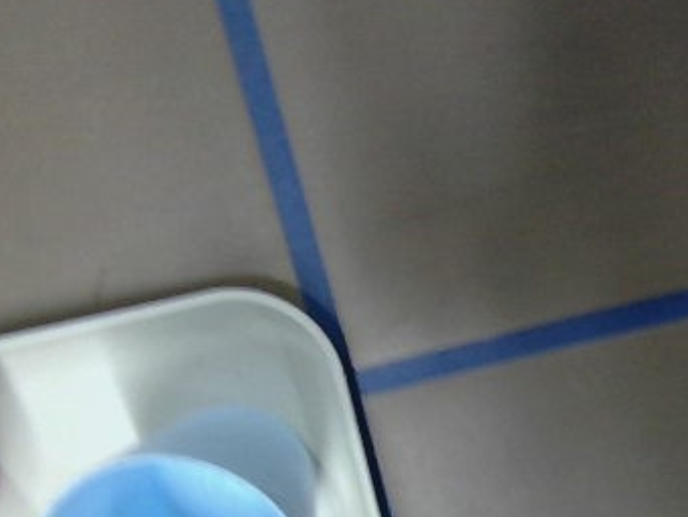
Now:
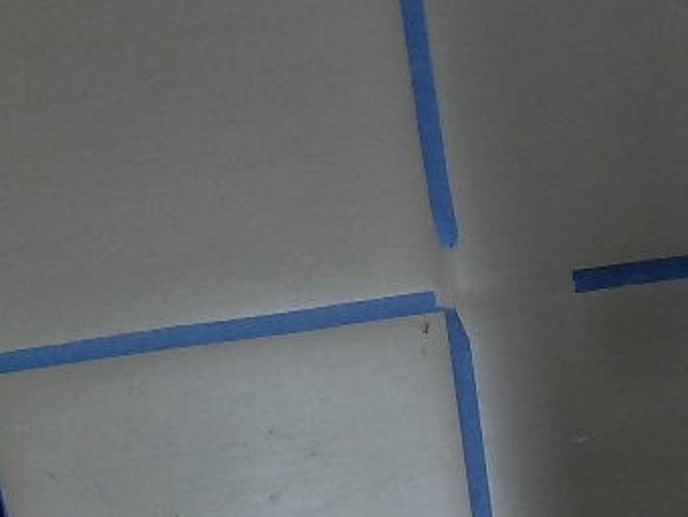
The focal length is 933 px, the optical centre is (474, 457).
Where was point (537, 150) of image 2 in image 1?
out of view
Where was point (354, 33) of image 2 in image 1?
out of view
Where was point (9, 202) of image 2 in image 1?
[408, 143]
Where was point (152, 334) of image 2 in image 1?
[612, 312]
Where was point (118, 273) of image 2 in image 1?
[566, 232]
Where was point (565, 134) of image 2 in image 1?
out of view
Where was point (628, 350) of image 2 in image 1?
out of view
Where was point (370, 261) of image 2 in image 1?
out of view
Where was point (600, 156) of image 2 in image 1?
out of view
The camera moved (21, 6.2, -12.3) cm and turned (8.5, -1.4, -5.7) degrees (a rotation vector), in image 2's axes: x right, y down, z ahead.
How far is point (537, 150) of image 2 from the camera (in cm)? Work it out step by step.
In image 1: out of view, so can't triangulate
Depth by eye ≈ 41.9 cm
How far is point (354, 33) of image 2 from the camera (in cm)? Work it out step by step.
In image 1: out of view, so can't triangulate
Depth by eye ≈ 41.0 cm
